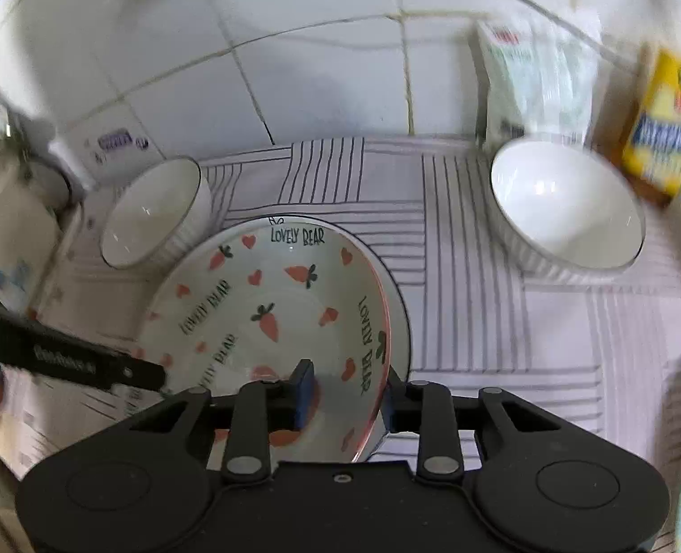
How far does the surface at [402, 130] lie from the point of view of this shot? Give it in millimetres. 298 mm
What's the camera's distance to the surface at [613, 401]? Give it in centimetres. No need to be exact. 15 cm
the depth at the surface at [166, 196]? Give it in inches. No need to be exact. 12 in
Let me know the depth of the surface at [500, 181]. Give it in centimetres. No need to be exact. 20 cm
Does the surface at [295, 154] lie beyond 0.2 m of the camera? yes
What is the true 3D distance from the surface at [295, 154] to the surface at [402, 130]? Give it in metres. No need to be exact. 0.10 m
